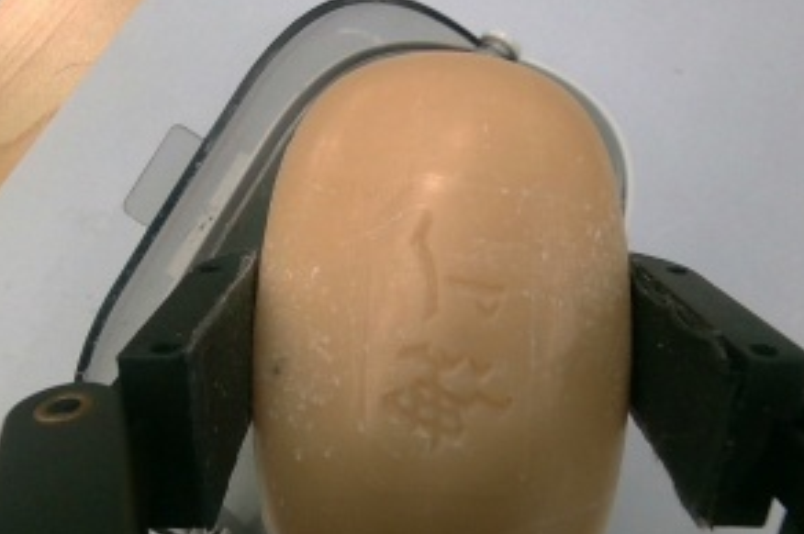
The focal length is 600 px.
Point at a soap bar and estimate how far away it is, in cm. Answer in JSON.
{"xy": [441, 320], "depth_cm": 8.0}
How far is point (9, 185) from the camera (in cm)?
18.6
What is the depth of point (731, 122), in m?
0.177
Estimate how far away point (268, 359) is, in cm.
9.0
